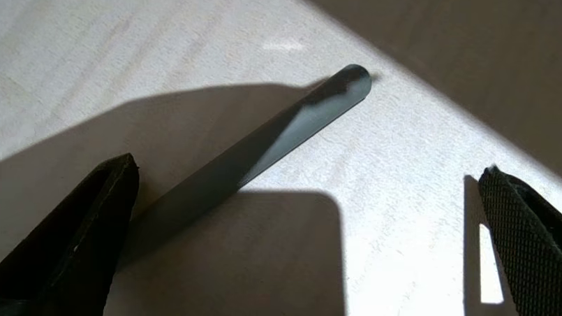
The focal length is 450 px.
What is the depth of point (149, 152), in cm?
13.5
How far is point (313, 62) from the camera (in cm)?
14.3
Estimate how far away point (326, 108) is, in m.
0.136
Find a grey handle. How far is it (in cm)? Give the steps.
Location: (255, 143)
Edges: (231, 146), (254, 178)
Size in pixels = √((254 - 231)² + (178 - 146)²) = 39 px
True size ≈ 1.2 cm
Distance from the camera = focal length · true size / size in pixels = 450 · 1.2 / 39 = 13.8 cm
